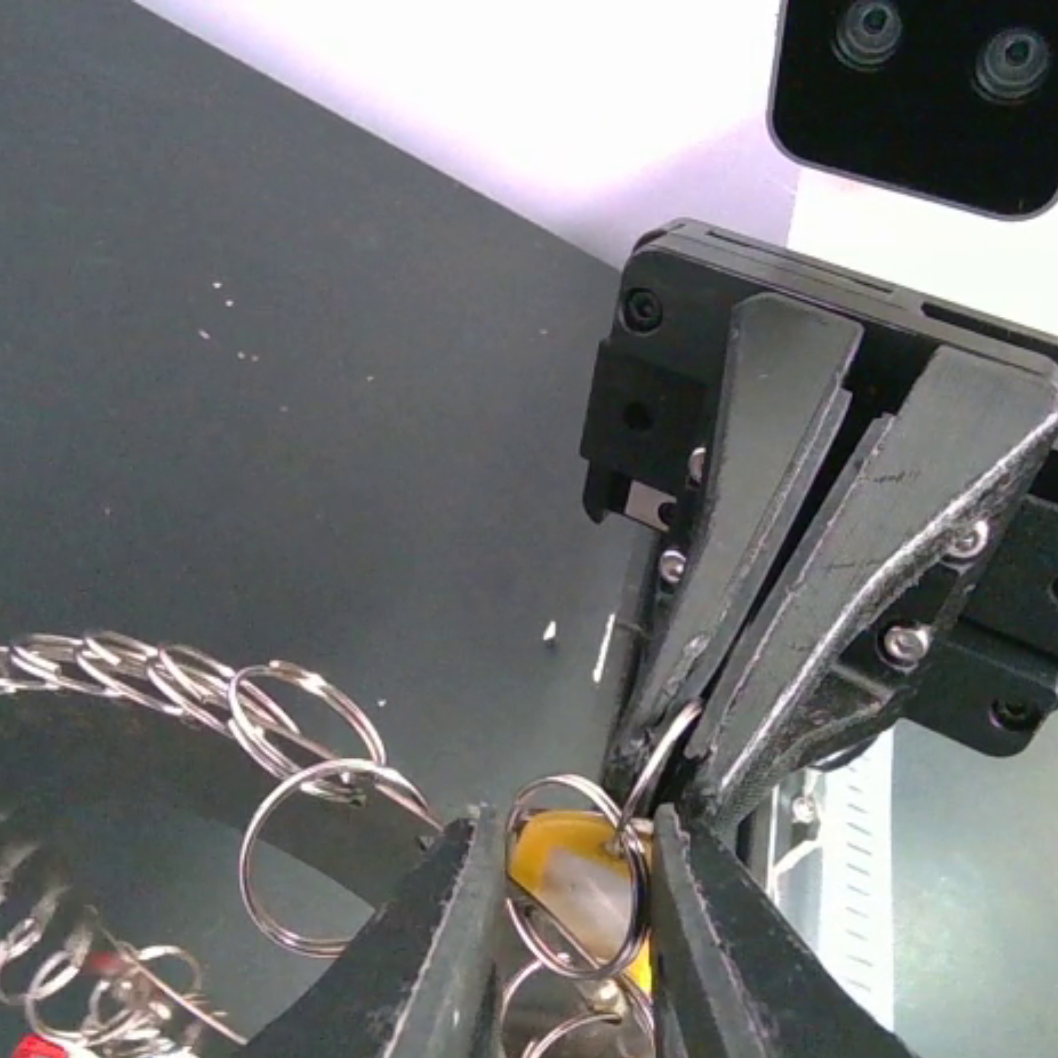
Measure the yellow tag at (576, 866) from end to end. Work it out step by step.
Physical size ~ 1.6 cm
Opposite edges: (528, 819), (626, 915)
Apparent size = sqrt((626 - 528)**2 + (915 - 819)**2) = 137 px
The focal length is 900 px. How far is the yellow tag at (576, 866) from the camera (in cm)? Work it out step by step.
Distance = focal length * physical size / apparent size = 900 * 1.6 / 137 = 10.5 cm
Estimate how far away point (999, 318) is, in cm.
15.0
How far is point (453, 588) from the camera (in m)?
0.43
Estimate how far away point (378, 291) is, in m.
0.53
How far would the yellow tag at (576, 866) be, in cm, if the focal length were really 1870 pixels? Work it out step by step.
Distance = focal length * physical size / apparent size = 1870 * 1.6 / 137 = 21.8 cm
